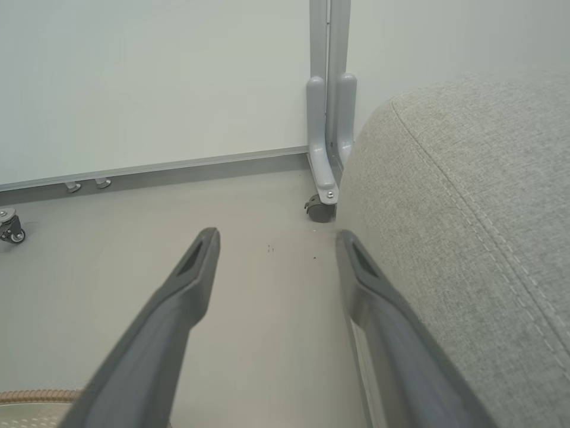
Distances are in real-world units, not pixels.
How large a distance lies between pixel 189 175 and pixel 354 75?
1.560 ft

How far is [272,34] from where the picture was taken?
0.545 meters

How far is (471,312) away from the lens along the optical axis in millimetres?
154

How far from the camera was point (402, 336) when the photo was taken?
0.070 metres

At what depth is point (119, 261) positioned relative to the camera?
0.581 meters

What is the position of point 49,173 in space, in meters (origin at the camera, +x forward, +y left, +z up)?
(0.682, 0.590, 0.101)

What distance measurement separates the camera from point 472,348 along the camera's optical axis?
0.484ft

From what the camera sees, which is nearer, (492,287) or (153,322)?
(153,322)

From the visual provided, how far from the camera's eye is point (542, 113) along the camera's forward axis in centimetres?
20.2

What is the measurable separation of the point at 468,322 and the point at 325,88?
56.6 centimetres

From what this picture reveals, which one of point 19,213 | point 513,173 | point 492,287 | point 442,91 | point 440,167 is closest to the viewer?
point 492,287

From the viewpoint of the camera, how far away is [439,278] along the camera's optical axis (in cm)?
17.6

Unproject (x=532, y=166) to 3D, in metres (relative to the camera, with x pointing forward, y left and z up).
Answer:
(0.174, -0.144, 0.028)

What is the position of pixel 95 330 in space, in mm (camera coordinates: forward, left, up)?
(477, 326, -202)

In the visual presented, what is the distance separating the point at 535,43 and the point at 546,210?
2.205 ft

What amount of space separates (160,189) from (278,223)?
348mm

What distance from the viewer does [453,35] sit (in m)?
0.574

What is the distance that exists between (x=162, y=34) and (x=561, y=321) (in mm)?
646

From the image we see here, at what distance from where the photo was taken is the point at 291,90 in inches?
24.39

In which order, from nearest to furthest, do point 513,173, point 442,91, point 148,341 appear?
point 148,341 → point 513,173 → point 442,91

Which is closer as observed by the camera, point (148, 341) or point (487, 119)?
point (148, 341)

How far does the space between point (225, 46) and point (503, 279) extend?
577 millimetres

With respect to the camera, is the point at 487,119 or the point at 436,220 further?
the point at 487,119
